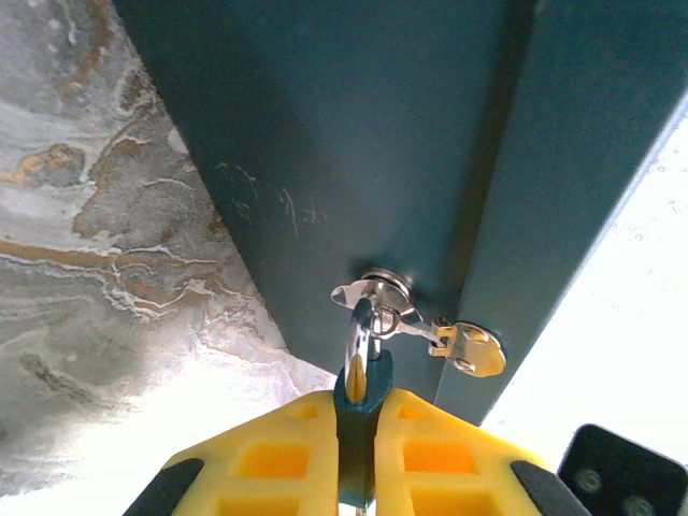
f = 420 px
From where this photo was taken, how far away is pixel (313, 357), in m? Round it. 0.16 m
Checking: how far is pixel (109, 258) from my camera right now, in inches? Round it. 3 in
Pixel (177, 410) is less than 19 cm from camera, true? Yes
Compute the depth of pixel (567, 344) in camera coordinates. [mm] 646 mm
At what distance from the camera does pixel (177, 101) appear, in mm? 74 mm
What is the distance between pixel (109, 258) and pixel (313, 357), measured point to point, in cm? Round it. 10 cm
